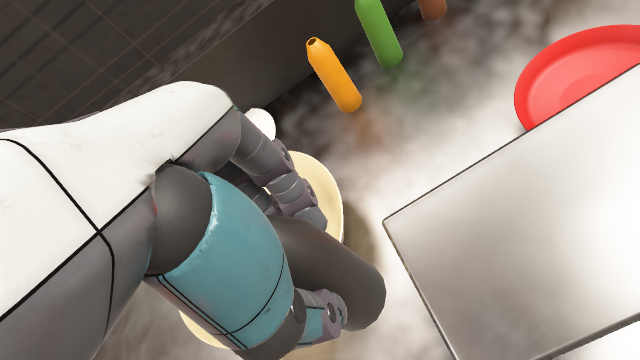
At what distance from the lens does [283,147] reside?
0.209 metres

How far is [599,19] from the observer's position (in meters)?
0.610

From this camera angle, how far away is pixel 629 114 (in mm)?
459

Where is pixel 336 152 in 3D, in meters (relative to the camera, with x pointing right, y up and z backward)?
(0.035, 0.058, -0.753)

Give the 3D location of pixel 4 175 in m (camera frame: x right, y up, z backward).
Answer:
(-0.056, 0.001, -0.064)

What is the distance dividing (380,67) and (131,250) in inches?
31.84

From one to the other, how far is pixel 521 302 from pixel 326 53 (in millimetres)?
515

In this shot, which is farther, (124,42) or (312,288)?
(124,42)

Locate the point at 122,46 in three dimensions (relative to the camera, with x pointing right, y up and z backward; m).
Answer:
(-0.939, 0.635, -1.696)

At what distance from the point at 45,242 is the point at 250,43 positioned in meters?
0.837

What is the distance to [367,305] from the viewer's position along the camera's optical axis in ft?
0.759

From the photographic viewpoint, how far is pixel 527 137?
0.511 metres

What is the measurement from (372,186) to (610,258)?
357mm

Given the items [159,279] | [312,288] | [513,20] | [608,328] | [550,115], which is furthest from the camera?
[513,20]

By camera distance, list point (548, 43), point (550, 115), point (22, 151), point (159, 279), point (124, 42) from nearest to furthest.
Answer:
point (22, 151)
point (159, 279)
point (550, 115)
point (548, 43)
point (124, 42)

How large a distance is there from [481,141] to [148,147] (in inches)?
23.87

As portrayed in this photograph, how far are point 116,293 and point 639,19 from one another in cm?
80.2

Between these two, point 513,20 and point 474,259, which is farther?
point 513,20

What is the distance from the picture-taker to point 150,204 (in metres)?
0.084

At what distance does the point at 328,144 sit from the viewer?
30.56 inches

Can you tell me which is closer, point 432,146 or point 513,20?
point 432,146

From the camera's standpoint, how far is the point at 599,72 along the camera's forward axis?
0.546 metres

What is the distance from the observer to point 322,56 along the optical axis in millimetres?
677
